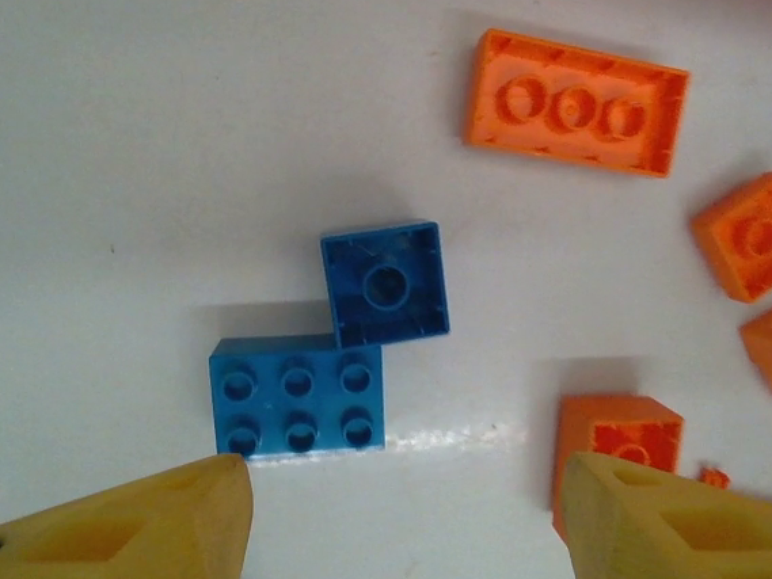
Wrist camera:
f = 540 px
**Is the small blue brick located at <292, 395> to the left or right of the orange brick located at <756, 236> in the image?**
left

**The small blue brick located at <292, 395> is the goal: which vertical direction on screen gets the orange brick located at <756, 236> there?**
down

